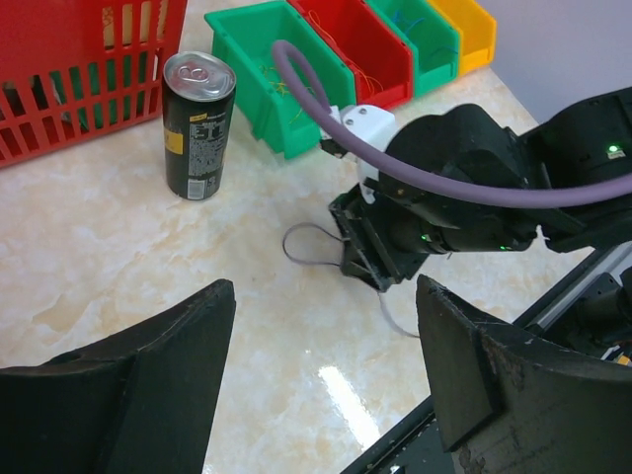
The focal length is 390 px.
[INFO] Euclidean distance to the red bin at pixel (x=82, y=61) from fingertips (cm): 30.2
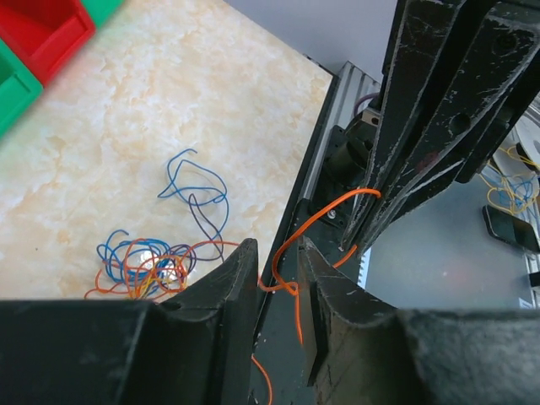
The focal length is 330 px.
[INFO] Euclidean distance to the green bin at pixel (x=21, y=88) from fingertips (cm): 34.7
